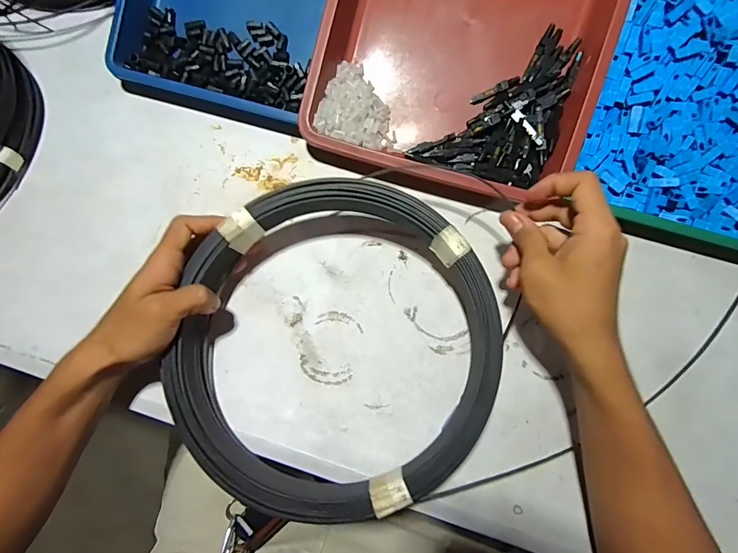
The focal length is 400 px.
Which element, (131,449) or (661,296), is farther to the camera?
(131,449)

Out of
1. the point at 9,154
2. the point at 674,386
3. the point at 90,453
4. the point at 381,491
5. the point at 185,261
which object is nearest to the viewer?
the point at 381,491

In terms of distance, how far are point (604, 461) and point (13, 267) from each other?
0.526 m

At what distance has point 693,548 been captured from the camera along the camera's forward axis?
252mm

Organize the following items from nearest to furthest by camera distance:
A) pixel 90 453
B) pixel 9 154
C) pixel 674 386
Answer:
pixel 674 386
pixel 9 154
pixel 90 453

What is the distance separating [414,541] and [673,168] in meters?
0.485

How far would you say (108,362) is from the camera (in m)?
0.285

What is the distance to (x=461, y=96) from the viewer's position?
1.389 feet

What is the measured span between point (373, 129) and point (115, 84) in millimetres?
303

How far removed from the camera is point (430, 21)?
1.401 feet

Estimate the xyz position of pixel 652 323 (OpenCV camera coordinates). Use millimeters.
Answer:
(275, 46, 388)

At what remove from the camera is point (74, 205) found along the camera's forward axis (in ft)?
1.293

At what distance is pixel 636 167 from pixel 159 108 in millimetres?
505

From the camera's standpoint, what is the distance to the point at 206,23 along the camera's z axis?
445 mm

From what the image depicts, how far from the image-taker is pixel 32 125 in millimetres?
420

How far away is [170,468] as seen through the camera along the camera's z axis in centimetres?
49.2

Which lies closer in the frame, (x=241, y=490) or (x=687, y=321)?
(x=241, y=490)

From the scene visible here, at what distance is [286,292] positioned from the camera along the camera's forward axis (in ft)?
1.241

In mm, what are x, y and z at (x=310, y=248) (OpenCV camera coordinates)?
(-59, -28, 397)

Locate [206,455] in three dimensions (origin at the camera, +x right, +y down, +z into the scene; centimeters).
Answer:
(-11.8, 13.1, 29.2)

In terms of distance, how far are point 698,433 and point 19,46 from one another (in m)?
0.814

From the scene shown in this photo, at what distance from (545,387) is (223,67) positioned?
46.8 centimetres

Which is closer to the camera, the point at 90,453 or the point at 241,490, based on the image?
the point at 241,490
